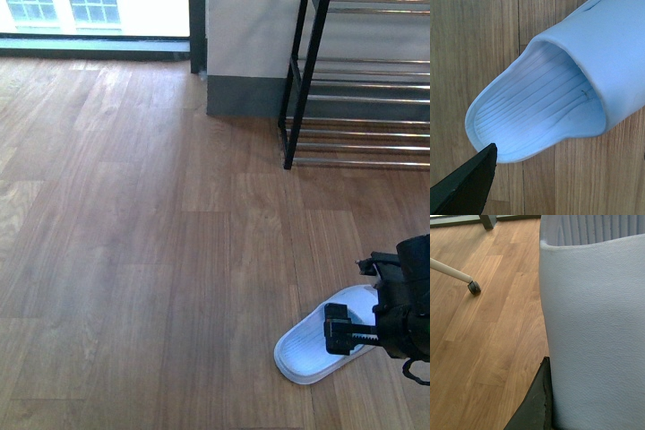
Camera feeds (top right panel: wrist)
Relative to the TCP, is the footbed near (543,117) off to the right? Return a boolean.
false
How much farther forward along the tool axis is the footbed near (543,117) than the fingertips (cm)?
6.6 centimeters
